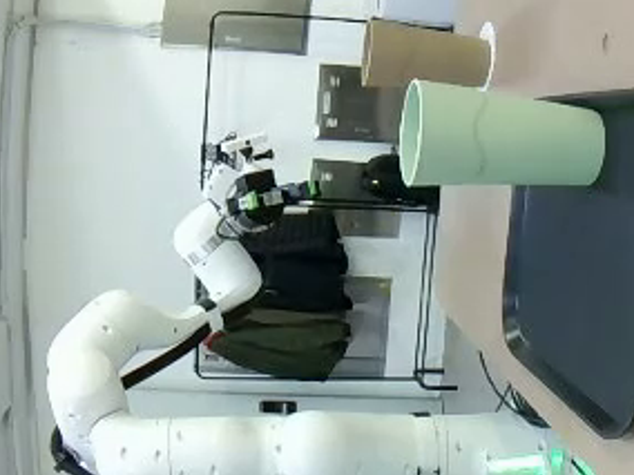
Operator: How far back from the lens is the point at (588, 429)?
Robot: 62.6 cm
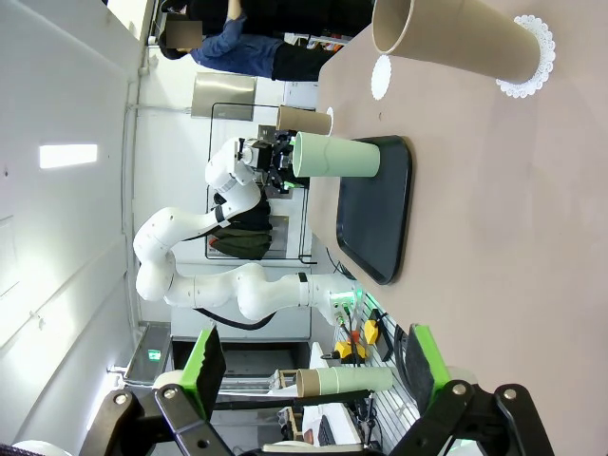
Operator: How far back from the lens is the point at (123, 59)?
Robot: 289.3 cm
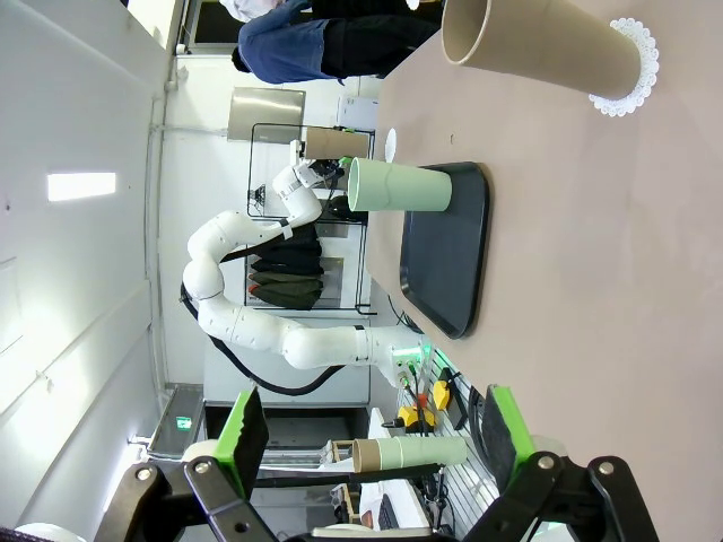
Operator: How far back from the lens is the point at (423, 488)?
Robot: 101.9 cm
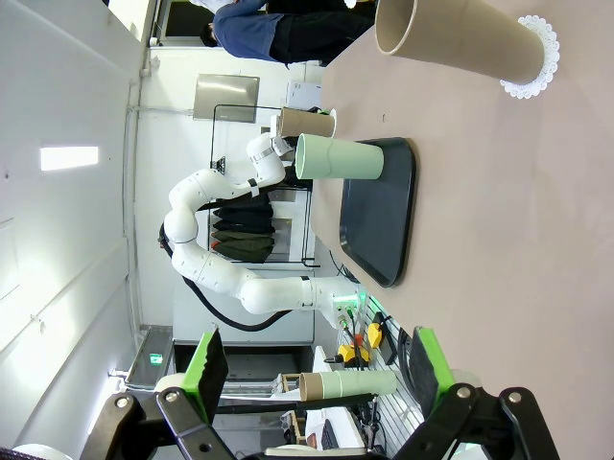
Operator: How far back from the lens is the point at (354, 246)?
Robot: 79.5 cm
